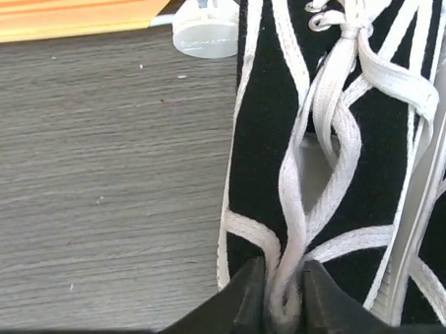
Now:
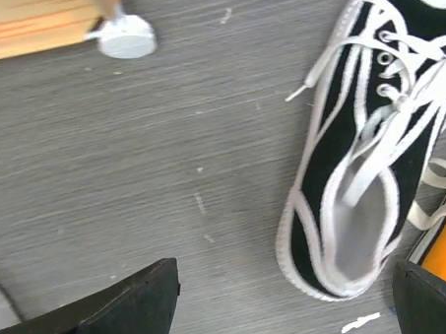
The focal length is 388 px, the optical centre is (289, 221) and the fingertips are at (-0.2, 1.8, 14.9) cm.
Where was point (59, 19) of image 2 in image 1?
out of view
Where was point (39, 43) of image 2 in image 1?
[87, 24]
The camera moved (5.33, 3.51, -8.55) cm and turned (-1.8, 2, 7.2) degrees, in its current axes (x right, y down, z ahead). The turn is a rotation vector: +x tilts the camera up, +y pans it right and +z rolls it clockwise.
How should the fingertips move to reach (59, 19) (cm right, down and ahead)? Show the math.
In image 1: out of view, so can't triangulate
Depth ≈ 26.3 cm
Right of the camera ≈ -15.8 cm
Down from the camera ≈ -13.9 cm
Offset = (right, down, depth) − fingertips = (-15.8, -13.9, 26.3) − (-0.2, 1.8, 14.9) = (-15.6, -15.7, 11.4) cm
Between the fingers? no
